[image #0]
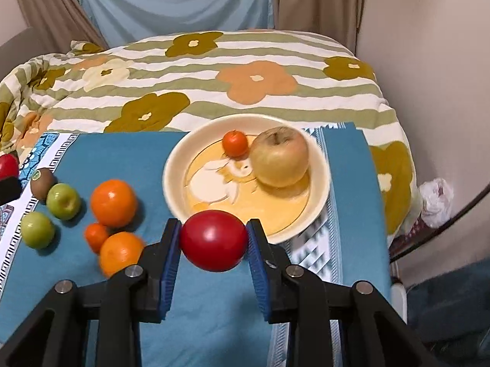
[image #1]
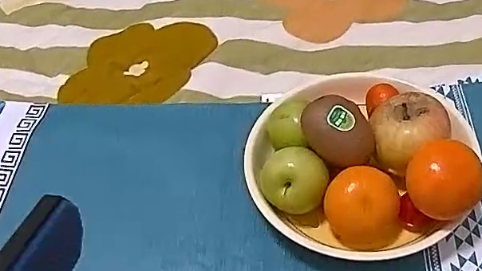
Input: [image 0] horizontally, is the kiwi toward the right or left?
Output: left
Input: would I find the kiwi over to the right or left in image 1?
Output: right
